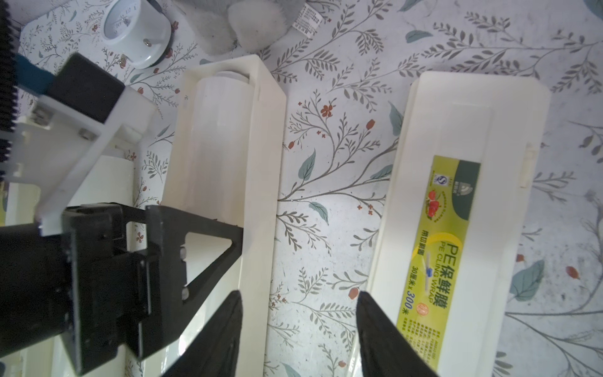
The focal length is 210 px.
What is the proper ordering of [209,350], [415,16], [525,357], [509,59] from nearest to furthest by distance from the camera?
[209,350] < [525,357] < [509,59] < [415,16]

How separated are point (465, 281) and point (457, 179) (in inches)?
2.60

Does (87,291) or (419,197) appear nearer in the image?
(87,291)

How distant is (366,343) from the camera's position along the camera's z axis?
0.269ft

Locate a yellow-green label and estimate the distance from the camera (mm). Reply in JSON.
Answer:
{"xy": [456, 212], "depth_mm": 151}

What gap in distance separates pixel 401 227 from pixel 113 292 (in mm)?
186

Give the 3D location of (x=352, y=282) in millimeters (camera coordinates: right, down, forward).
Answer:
(51, 86, 198)

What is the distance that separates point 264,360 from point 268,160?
0.19m

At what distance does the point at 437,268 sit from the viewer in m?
0.15

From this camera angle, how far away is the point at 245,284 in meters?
0.18

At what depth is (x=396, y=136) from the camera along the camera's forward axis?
19.9 centimetres

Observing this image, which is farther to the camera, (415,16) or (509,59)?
(415,16)

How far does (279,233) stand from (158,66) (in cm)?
30.7

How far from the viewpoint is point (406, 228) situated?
16.0 centimetres

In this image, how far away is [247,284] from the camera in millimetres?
184

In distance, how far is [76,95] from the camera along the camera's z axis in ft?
0.41

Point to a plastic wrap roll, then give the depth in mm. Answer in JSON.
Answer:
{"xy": [221, 130], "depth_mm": 191}

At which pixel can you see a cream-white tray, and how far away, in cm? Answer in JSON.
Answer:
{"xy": [264, 163], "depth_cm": 20.3}

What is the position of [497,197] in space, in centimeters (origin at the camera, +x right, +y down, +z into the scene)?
(13.7, 0.8, 14.5)

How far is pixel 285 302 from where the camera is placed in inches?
8.56
